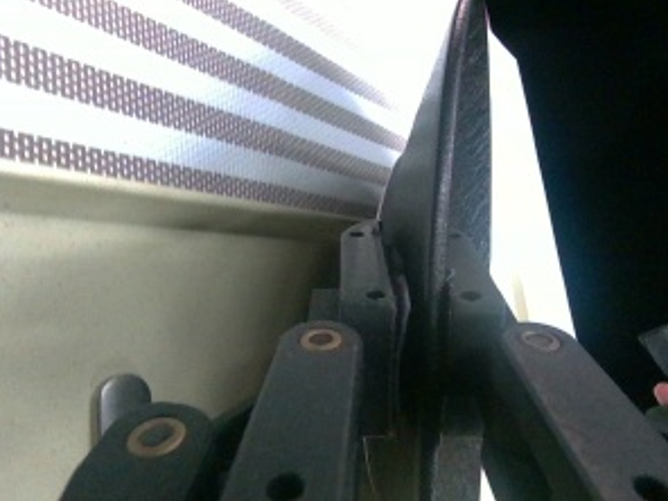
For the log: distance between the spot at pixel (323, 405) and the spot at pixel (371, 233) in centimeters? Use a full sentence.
The spot at pixel (323, 405) and the spot at pixel (371, 233) sit about 7 centimetres from each other.
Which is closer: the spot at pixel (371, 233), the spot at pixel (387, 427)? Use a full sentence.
Comparing the spot at pixel (371, 233) and the spot at pixel (387, 427), the smaller distance from the camera belongs to the spot at pixel (387, 427).
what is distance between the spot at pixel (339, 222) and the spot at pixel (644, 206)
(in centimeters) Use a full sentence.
The spot at pixel (339, 222) and the spot at pixel (644, 206) sit about 110 centimetres from each other.
